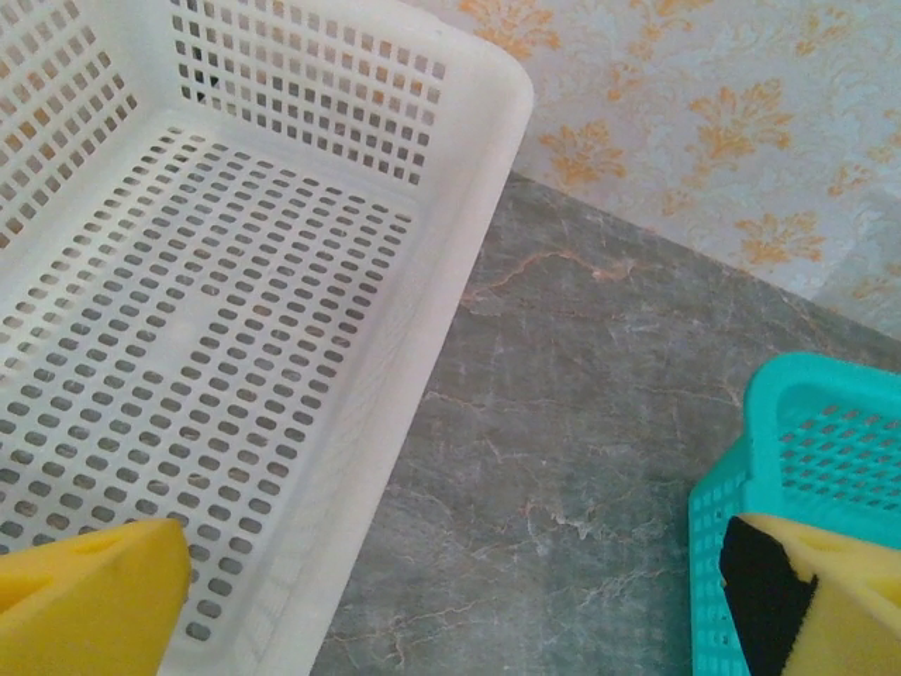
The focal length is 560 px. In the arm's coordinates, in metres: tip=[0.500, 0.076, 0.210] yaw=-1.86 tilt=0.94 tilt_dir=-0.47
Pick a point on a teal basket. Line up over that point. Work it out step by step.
Teal basket: at (814, 461)
Going straight down, the gripper lands at: (362, 591)
Error right in the image ≈ 0.229 m
Error up in the image ≈ 0.062 m
Image right, in the arm's axes = (cos(yaw), sin(yaw)) = (cos(-1.86), sin(-1.86)) = (-0.285, -0.958)
Image up, in the arm's axes = (-sin(yaw), cos(yaw)) = (0.958, -0.285)
Move = error right × image right + error up × image up = 0.229 × (-0.285, -0.958) + 0.062 × (0.958, -0.285) = (-0.006, -0.237) m
Goal = tip + move = (0.500, 0.076) + (-0.006, -0.237) = (0.494, -0.161) m
Distance to move = √((-0.006)² + (-0.237)²) = 0.237 m
Already lined up (within 0.02 m)? 0.237 ≥ 0.02, so no
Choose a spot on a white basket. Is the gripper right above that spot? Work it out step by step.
White basket: at (251, 186)
Going straight down, the gripper lands at: (362, 591)
Error right in the image ≈ -0.086 m
Error up in the image ≈ 0.233 m
Image right, in the arm's axes = (cos(yaw), sin(yaw)) = (cos(-1.86), sin(-1.86)) = (-0.285, -0.958)
Image up, in the arm's axes = (-sin(yaw), cos(yaw)) = (0.958, -0.285)
Move = error right × image right + error up × image up = -0.086 × (-0.285, -0.958) + 0.233 × (0.958, -0.285) = (0.248, 0.016) m
Goal = tip + move = (0.500, 0.076) + (0.248, 0.016) = (0.748, 0.092) m
Distance to move = √(0.248² + 0.016²) = 0.249 m
Lined up (within 0.02 m)? 0.249 ≥ 0.02, so no
